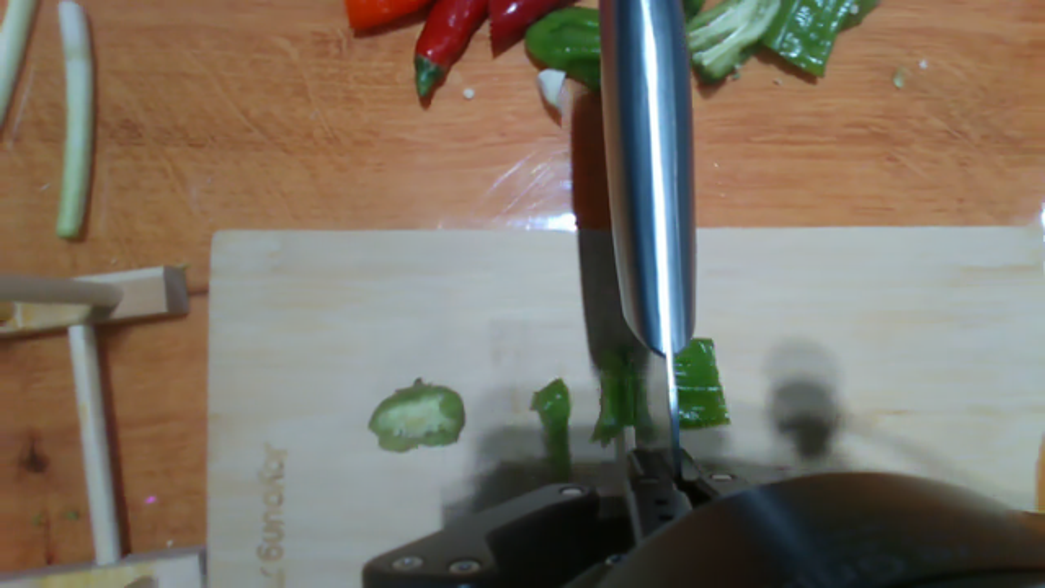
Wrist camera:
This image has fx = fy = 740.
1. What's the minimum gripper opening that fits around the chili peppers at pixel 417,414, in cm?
approximately 2.4 centimetres
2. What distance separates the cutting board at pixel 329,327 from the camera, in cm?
approximately 29.4 centimetres
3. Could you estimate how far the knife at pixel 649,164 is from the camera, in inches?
approximately 7.3 inches
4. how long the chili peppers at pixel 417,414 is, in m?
approximately 0.037 metres
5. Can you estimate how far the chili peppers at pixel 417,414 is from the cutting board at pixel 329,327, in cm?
approximately 4.9 centimetres
